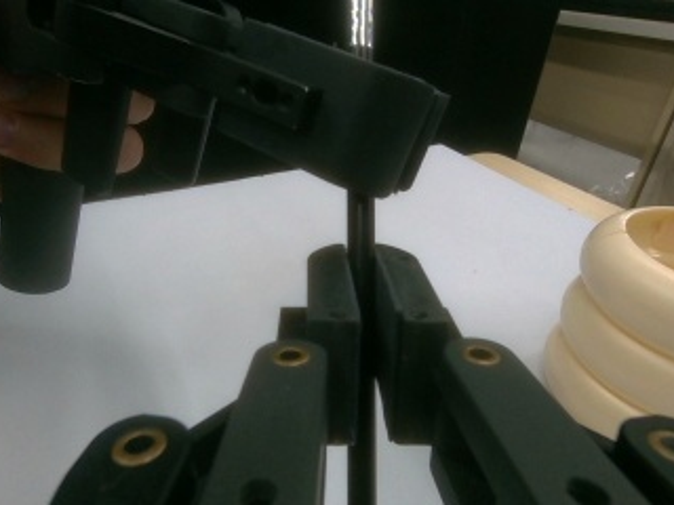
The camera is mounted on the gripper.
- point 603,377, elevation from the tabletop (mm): 40
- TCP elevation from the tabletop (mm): 134
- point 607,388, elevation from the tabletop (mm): 34
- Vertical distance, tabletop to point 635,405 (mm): 35
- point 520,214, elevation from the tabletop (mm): 0
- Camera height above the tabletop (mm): 201
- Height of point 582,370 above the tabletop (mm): 34
